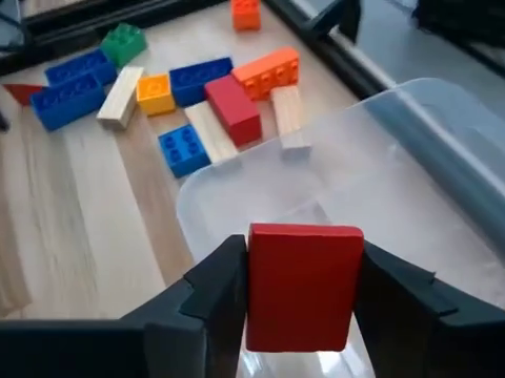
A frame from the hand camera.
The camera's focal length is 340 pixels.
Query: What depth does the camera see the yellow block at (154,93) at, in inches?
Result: 12.8 inches
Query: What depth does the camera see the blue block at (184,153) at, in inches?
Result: 11.3 inches
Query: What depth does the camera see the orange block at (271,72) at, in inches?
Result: 12.8 inches
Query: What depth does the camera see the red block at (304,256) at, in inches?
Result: 3.4 inches
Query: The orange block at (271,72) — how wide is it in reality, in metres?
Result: 0.030 metres
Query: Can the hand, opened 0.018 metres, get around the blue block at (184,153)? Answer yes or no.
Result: no
